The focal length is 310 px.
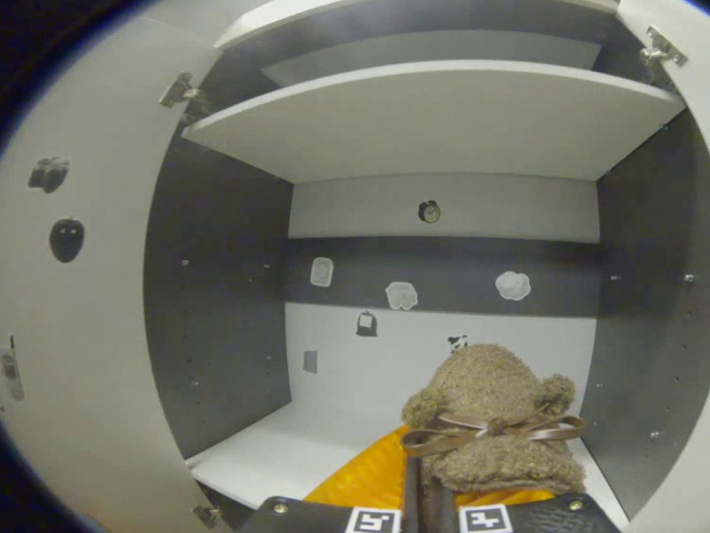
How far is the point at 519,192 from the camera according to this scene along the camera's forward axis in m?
0.39

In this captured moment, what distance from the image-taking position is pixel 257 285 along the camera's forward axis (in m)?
0.45

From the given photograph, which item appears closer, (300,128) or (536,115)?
(536,115)

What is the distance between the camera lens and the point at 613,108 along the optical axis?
0.17 m

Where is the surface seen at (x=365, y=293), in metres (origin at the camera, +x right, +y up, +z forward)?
(0.016, -0.047, 0.471)

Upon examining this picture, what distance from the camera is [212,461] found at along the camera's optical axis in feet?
0.95

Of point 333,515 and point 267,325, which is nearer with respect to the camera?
point 333,515

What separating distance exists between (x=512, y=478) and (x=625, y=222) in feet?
1.16

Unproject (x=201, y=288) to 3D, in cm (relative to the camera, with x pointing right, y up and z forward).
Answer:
(-19.4, -2.5, 34.5)

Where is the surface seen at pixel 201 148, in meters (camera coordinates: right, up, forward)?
(-0.201, 0.169, 0.322)

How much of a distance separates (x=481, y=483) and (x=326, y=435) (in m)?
0.40

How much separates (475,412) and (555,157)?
368 millimetres

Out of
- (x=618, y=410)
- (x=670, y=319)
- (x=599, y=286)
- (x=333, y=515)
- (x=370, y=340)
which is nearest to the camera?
(x=333, y=515)

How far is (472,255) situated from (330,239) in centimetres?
22.8

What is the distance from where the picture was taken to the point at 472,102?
0.764 ft

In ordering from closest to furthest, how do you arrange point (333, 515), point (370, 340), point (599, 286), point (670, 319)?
1. point (333, 515)
2. point (670, 319)
3. point (599, 286)
4. point (370, 340)

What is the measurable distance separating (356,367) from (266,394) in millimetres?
164

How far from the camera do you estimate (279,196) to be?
492mm

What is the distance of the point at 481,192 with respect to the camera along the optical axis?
410 mm

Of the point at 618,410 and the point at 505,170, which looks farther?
the point at 505,170

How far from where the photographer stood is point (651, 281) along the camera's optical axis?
185mm

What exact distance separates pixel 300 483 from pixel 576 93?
1.750 ft

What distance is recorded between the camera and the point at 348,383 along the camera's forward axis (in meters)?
0.47
